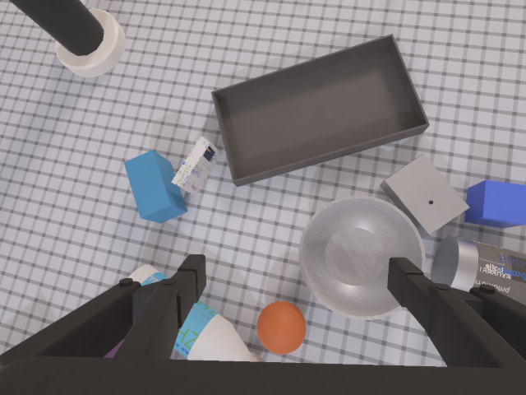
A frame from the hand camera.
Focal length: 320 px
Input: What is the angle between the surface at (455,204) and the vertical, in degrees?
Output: 90°
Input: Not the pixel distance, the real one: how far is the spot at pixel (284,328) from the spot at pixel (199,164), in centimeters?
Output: 18.2 centimetres
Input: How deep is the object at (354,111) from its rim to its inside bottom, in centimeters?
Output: 2.0 centimetres
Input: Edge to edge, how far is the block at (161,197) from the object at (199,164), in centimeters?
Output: 0.7 centimetres
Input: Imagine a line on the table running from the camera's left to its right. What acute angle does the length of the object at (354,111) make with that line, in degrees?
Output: 14°
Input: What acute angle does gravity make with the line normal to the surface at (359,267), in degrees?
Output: 0°
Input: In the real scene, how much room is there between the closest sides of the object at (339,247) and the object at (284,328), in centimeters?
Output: 2.4 centimetres
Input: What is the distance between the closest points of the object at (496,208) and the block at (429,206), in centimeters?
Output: 0.5 centimetres
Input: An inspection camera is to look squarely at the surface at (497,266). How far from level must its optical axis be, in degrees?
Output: 72°
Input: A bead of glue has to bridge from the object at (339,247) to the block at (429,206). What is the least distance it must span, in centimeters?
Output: 1.6 centimetres
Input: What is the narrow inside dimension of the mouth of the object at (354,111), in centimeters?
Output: 10.8 centimetres
